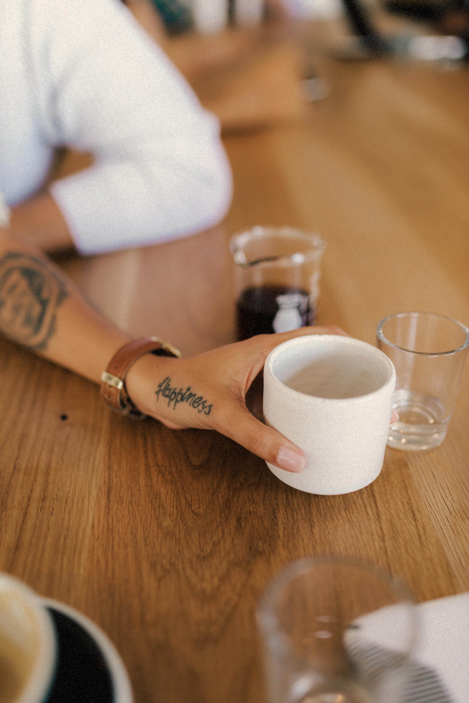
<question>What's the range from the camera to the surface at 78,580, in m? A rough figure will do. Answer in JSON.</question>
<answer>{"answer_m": 0.50}</answer>
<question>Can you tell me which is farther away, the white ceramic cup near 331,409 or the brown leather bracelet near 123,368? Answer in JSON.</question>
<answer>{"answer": "brown leather bracelet"}</answer>
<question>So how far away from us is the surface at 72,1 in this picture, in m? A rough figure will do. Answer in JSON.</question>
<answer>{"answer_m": 0.86}</answer>
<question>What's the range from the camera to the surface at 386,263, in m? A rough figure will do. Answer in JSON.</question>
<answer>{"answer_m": 0.86}</answer>
